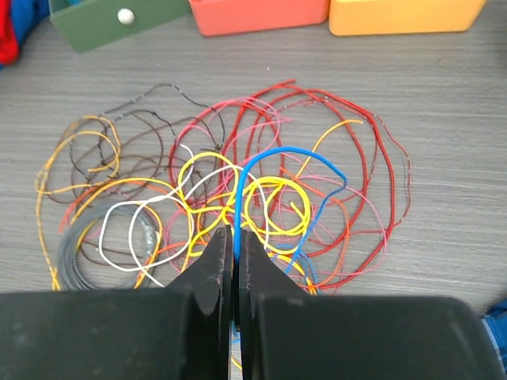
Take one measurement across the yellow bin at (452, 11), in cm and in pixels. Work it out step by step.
True size ≈ 17.4 cm
Edges: (330, 8), (485, 2)
Size in the image = √((485 - 330)² + (8 - 2)²) = 155 px
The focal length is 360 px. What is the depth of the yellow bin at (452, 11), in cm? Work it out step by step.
Distance = focal length × true size / size in the image = 360 × 17.4 / 155 = 40.4 cm
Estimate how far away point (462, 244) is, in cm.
37.1
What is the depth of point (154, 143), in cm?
45.9
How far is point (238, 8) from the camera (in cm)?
46.1
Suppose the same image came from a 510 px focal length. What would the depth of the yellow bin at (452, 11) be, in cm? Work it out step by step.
Distance = focal length × true size / size in the image = 510 × 17.4 / 155 = 57.3 cm
